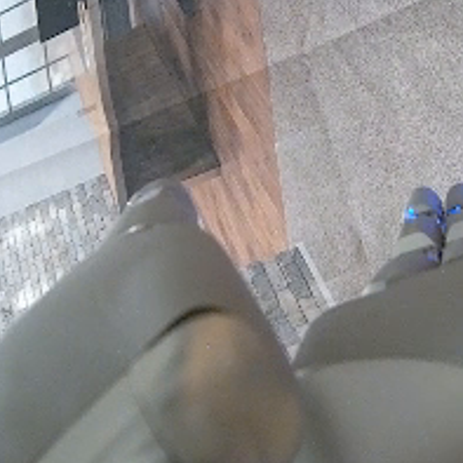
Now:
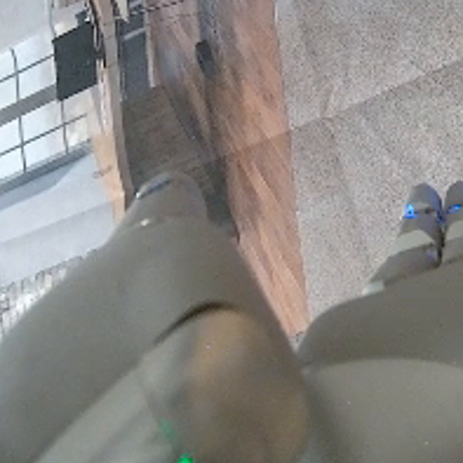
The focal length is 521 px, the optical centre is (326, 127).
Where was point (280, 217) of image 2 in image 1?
[260, 148]
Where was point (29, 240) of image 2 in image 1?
[17, 177]
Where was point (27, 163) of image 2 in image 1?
[12, 102]
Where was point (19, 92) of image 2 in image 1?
[2, 34]
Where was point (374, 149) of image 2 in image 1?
[348, 82]
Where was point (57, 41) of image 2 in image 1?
out of view
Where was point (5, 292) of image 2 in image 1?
out of view
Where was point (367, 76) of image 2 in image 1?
[342, 13]
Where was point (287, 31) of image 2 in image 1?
out of view
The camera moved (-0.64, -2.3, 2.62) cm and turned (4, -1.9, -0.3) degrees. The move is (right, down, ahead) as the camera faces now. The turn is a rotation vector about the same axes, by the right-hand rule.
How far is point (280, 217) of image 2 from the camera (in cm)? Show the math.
Same point in image 1: (260, 148)
Lens distortion: small, but non-square pixels can throw off triangulation
Depth by eye ~ 48.5 cm
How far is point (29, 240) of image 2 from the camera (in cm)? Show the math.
Same point in image 1: (17, 177)
Lens distortion: small, but non-square pixels can throw off triangulation
Depth by eye ~ 56.6 cm
